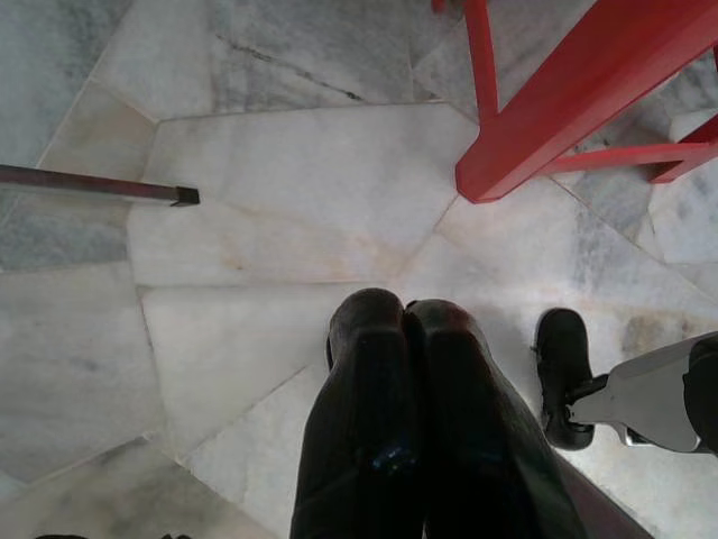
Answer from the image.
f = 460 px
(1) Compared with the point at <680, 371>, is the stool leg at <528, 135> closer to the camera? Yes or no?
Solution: no
